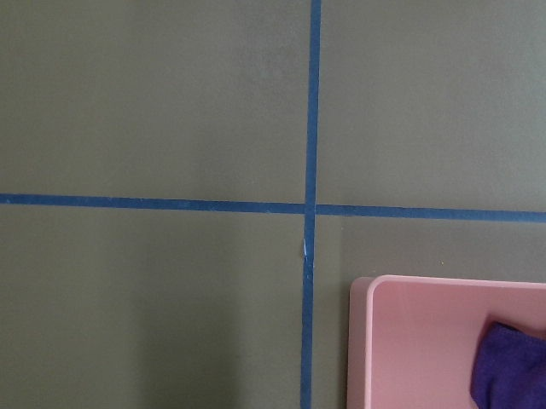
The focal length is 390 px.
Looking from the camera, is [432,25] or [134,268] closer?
[134,268]

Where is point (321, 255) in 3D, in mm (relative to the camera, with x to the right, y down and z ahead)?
(45, 50, 376)

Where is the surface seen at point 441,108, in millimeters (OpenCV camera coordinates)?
(166, -94, 391)

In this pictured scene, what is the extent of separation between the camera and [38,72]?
38.9 centimetres

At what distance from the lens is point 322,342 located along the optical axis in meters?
0.368

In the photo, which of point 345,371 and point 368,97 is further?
point 368,97

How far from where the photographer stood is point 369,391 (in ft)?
0.878

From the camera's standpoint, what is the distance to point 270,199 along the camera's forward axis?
38.0cm

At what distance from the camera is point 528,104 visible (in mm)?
392

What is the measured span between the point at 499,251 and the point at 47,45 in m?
0.487

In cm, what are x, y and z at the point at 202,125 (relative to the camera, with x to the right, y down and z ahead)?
(-7.0, -7.6, 38.6)

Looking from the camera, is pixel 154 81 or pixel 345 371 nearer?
pixel 345 371

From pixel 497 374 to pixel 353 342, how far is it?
0.144m

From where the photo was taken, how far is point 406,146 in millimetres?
387

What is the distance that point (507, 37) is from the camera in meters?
0.399

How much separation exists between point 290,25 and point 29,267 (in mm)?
345

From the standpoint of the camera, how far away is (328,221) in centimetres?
37.9

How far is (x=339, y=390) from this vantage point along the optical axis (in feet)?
1.192

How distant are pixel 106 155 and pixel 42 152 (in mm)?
62

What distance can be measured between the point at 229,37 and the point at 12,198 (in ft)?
0.863

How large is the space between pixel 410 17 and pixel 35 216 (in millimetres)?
419
